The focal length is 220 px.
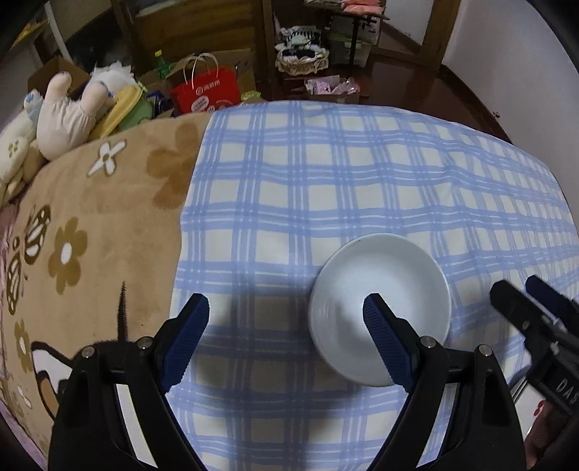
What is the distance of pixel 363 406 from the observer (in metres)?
0.14

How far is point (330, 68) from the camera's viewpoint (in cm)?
103.3

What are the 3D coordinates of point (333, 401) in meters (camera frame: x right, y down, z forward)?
(0.039, 0.140, 0.148)

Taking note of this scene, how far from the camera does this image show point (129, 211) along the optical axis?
22.8 cm

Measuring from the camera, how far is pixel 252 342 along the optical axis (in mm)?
172

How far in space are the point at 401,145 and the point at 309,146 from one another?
0.12 meters

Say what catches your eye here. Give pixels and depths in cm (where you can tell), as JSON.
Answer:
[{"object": "white bowl", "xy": [398, 278], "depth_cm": 17.1}, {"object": "blue checked cloth", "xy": [325, 202], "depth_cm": 22.3}, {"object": "brown flowered blanket", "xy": [90, 225]}, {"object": "red bag", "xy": [206, 91], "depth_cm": 62.6}]

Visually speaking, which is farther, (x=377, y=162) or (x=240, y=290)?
(x=377, y=162)

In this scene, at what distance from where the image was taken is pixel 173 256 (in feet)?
0.67

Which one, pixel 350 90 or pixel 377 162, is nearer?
pixel 377 162

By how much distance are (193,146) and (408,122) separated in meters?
0.30

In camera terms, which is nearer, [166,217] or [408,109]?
[166,217]

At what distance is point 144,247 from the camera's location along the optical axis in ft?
0.69

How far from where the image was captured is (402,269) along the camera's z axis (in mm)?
167

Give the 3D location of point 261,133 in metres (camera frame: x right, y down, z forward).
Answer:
(-0.032, -0.128, 0.258)

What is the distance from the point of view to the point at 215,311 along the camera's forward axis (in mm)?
182

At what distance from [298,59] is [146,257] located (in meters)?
1.05

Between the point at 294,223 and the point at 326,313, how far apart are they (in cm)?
9.3
